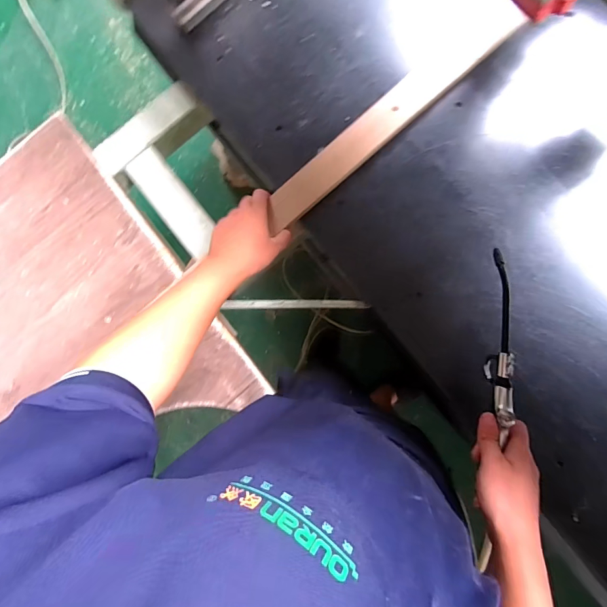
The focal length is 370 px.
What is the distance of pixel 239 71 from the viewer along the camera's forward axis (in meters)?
0.566

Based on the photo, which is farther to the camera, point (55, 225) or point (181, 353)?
point (55, 225)

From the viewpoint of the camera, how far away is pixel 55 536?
0.185m

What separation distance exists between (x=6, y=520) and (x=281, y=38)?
0.645 m

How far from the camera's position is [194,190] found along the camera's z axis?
1.357 m

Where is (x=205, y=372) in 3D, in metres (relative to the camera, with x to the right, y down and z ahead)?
(-0.145, 0.102, 0.559)

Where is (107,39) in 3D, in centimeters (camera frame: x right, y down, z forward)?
(-73.9, -99.9, 136.3)

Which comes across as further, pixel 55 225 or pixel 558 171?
pixel 55 225

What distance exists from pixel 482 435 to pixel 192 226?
0.492 m

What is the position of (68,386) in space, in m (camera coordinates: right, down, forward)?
(-0.207, 0.072, 0.333)

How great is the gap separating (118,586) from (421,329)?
0.458 meters

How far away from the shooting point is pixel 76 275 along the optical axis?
57.8 centimetres

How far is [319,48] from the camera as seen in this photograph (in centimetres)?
54.9

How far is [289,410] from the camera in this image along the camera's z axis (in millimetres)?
420

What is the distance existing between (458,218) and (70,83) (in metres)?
1.547

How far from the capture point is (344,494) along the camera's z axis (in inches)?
9.65

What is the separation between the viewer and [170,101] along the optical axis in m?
0.598

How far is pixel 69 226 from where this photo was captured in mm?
583

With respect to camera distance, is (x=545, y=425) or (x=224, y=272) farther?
(x=545, y=425)

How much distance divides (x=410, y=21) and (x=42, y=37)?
59.49 inches

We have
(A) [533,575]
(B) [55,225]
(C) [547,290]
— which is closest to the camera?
(A) [533,575]

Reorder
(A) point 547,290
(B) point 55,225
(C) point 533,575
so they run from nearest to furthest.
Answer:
(C) point 533,575
(A) point 547,290
(B) point 55,225

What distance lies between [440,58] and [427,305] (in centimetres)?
36.0
